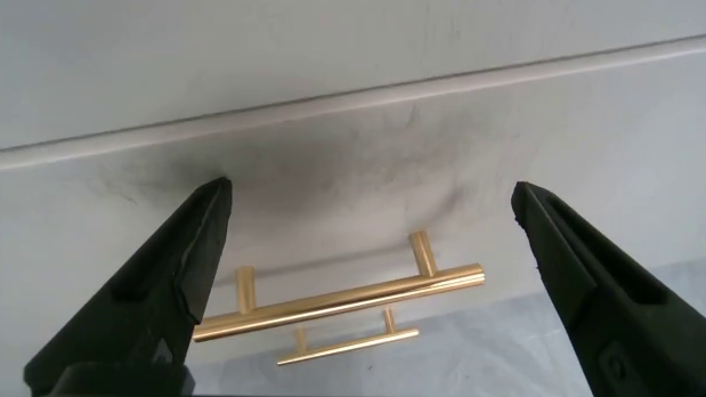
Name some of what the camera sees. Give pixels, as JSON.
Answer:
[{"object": "bottom handle", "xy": [347, 343]}]

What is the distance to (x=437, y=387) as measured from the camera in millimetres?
565

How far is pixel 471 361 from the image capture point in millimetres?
568

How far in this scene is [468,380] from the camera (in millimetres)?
562

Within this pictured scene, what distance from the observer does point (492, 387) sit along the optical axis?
22.11 inches

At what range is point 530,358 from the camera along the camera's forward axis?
1.847 ft

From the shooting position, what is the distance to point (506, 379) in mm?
561

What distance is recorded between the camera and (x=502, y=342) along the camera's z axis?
0.56m
